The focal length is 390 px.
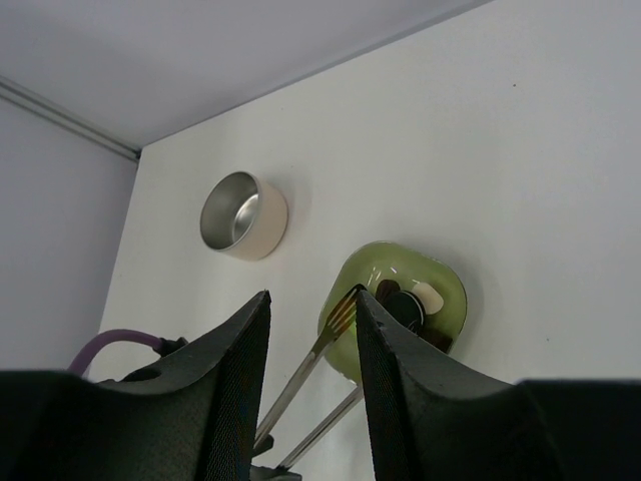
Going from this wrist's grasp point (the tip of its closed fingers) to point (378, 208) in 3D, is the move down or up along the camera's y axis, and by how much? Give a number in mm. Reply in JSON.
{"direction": "up", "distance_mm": 62}

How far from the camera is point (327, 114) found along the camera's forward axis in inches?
22.33

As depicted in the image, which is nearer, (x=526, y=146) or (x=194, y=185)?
(x=526, y=146)

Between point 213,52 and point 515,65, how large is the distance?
17.03 inches

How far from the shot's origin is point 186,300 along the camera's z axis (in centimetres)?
62.5

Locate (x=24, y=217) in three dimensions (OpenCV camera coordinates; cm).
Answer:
(-55.4, -4.8, 72.6)

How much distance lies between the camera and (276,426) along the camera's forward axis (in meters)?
0.46

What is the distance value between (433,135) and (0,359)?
2.605ft

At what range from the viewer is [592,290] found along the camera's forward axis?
0.32m

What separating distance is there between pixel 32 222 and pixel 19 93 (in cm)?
24.1

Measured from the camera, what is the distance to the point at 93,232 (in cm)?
82.6

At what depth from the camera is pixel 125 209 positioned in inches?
34.94

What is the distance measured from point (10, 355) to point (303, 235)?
590mm

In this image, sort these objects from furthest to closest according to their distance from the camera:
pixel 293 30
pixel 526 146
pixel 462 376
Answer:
pixel 293 30
pixel 526 146
pixel 462 376

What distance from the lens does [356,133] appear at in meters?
0.53

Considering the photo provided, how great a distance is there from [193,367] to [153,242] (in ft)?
2.35

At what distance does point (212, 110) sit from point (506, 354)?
0.65 meters

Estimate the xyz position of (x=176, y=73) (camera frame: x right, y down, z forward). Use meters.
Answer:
(-0.242, -0.287, 0.656)

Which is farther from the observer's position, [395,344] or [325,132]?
[325,132]

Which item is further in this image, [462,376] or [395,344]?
[395,344]

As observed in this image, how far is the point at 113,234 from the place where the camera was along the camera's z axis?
861mm

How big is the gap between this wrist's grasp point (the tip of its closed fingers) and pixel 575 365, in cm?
28.0

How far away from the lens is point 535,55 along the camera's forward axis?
41.2cm

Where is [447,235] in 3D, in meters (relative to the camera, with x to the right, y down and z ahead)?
(0.133, -0.008, 0.410)

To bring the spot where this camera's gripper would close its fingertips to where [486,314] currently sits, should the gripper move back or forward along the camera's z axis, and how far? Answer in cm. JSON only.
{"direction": "forward", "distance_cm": 21.6}

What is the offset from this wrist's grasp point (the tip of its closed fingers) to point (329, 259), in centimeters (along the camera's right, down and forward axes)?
(1.4, -0.1, 34.0)

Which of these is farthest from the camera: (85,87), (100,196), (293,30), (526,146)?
(100,196)
